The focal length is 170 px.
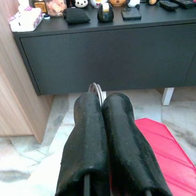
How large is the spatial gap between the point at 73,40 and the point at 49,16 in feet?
0.725

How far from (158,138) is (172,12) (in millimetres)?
596

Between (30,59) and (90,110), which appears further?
(30,59)

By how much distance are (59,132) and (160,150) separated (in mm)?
680

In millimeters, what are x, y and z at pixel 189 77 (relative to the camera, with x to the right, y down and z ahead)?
(449, -99, 835)

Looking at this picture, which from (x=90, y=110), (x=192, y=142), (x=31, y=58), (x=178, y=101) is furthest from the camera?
(x=178, y=101)

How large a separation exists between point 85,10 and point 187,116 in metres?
0.815

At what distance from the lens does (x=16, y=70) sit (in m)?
0.675

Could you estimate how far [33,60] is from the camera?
732 millimetres

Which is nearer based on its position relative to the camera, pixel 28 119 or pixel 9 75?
pixel 9 75

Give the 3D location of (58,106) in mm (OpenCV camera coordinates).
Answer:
(-269, 59, 1099)

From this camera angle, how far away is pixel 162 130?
41.7cm

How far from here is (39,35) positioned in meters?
0.660

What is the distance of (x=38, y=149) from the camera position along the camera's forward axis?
2.852 ft

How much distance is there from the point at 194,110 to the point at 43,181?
3.048ft

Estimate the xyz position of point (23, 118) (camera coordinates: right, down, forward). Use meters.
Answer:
(-0.349, 0.097, 0.761)

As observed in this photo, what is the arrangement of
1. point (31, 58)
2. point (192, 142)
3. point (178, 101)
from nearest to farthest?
point (31, 58)
point (192, 142)
point (178, 101)

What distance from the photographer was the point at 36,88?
833mm

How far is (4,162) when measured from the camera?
2.702 ft

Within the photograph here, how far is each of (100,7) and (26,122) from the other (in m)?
0.614

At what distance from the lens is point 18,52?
2.289 ft

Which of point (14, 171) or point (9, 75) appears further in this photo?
point (14, 171)

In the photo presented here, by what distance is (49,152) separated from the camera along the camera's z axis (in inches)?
33.66
